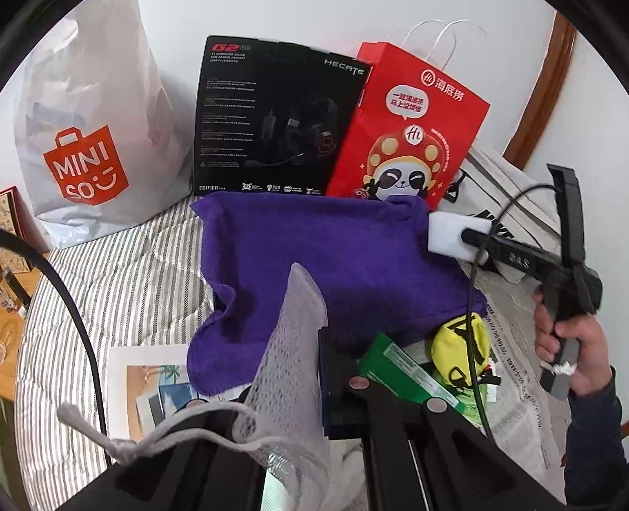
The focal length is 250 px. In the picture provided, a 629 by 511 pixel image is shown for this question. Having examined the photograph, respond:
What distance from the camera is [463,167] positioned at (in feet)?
1.315

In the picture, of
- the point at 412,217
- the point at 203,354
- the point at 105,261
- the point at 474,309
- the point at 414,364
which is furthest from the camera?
the point at 412,217

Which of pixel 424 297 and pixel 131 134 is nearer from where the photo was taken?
pixel 131 134

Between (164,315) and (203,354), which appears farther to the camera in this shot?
(164,315)

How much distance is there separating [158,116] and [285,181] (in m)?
0.212

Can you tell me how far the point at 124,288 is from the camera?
214 mm

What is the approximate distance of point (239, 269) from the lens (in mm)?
268

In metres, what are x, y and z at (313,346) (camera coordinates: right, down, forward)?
(-0.001, 0.043, 0.112)

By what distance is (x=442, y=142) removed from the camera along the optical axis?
35.3 centimetres

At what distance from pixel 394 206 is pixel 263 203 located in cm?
21.0

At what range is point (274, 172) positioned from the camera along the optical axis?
1.159 feet

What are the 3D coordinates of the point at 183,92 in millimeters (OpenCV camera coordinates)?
(-187, -238, 267)

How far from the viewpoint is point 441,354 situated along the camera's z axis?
21.5 cm

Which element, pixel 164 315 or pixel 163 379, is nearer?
pixel 163 379

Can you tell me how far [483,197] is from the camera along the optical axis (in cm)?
39.4

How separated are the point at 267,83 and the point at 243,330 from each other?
0.283 m

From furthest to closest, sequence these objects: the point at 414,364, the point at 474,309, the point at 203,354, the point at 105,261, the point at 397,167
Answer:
the point at 397,167
the point at 474,309
the point at 105,261
the point at 414,364
the point at 203,354

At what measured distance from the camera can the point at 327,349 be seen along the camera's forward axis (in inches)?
4.07

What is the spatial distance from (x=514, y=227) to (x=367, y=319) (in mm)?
370

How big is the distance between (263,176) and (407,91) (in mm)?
249

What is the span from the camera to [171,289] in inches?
9.18

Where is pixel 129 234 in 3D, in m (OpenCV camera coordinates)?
(-0.243, -0.032, 0.263)

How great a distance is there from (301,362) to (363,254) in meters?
0.254
